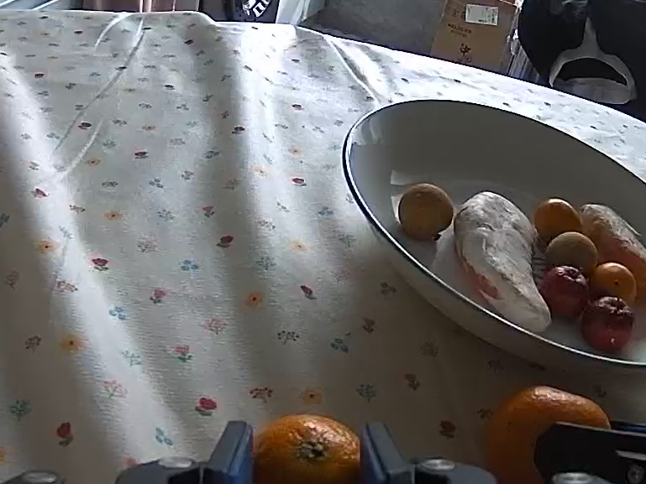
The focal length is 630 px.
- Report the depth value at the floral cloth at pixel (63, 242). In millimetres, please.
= 242
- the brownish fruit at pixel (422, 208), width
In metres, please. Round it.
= 0.03
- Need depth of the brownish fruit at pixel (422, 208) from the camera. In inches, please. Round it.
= 11
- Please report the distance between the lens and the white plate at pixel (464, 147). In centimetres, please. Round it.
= 35
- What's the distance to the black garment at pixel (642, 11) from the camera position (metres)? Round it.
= 1.03
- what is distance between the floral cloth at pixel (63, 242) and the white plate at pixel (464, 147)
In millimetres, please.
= 227
